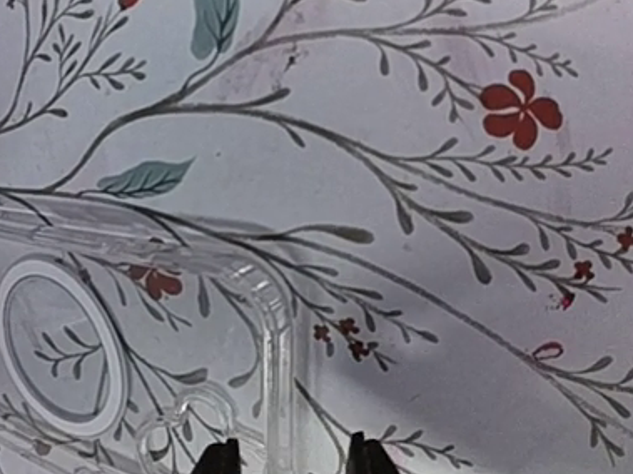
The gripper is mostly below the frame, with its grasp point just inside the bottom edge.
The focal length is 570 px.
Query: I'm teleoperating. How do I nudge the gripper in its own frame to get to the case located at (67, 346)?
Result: 0.063 meters to the left, 0.021 meters down and 0.053 meters forward.
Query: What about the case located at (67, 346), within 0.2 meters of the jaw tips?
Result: Yes.
